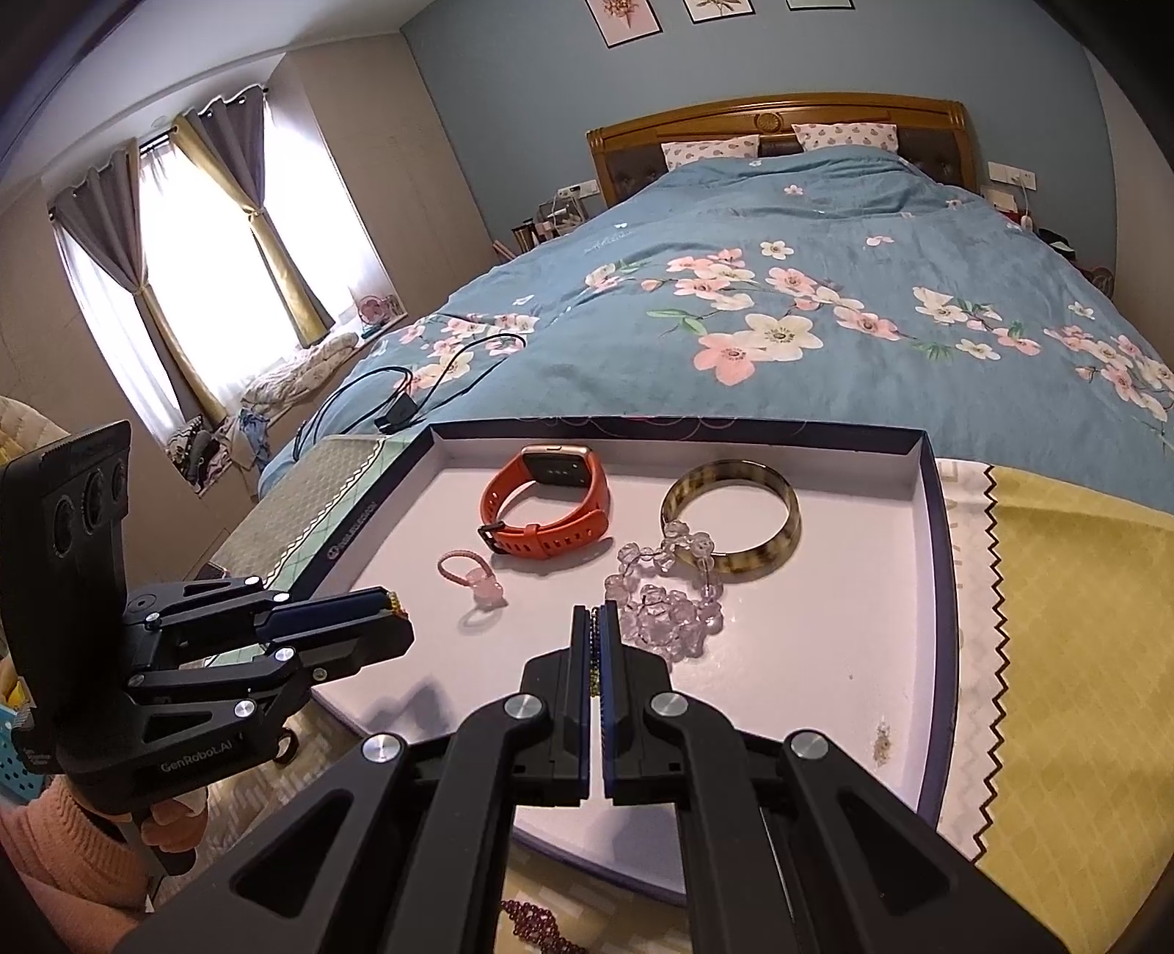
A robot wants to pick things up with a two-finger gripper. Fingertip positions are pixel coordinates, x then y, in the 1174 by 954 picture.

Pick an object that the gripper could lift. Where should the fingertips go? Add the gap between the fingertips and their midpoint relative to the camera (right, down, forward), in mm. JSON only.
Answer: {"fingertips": [[471, 539], [627, 480]], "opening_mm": 88, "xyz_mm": [-22, 1, 231]}

